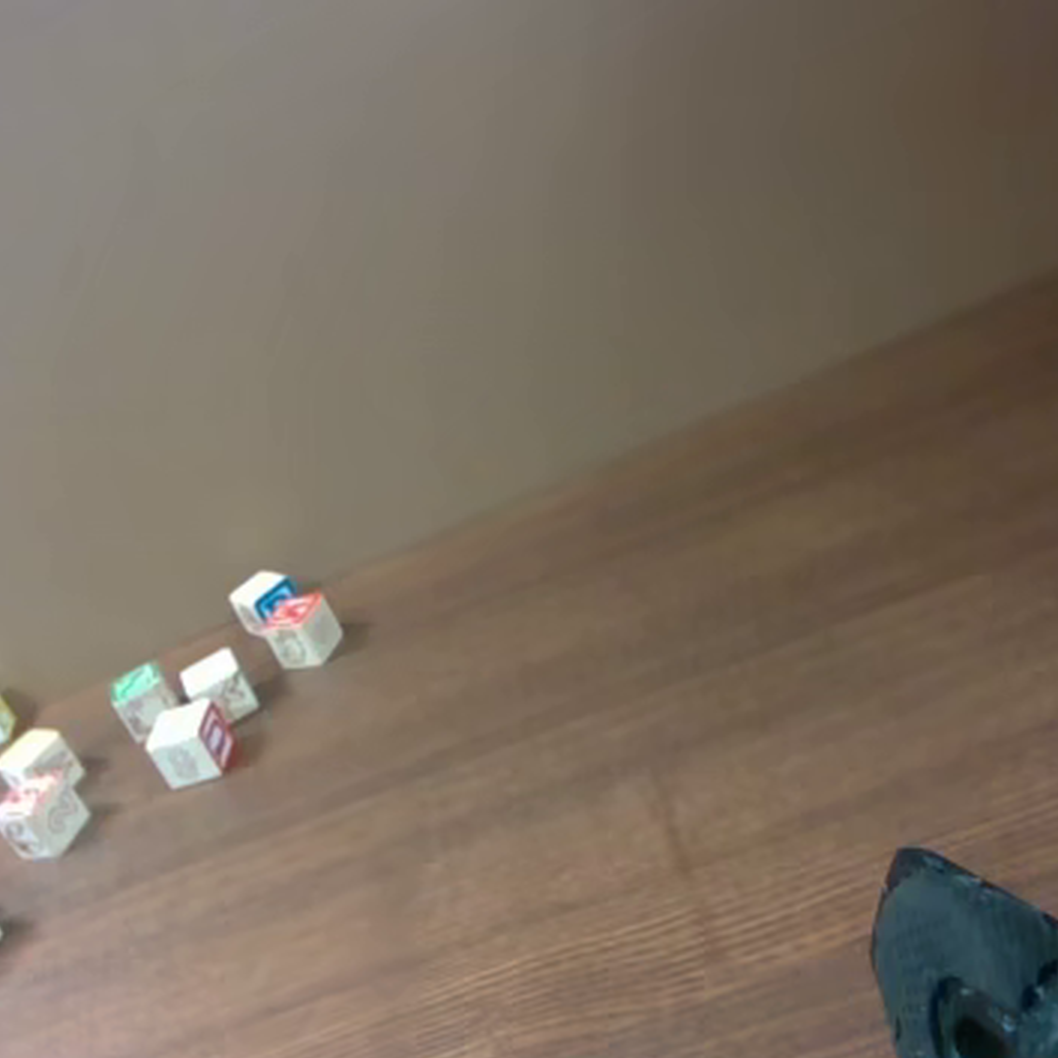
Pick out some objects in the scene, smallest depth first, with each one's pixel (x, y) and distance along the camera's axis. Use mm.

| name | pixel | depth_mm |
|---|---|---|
| small white cube | [190, 744] | 485 |
| small white cube | [217, 678] | 528 |
| small white cube | [304, 630] | 550 |
| small white cube | [142, 693] | 552 |
| small white cube | [253, 600] | 596 |

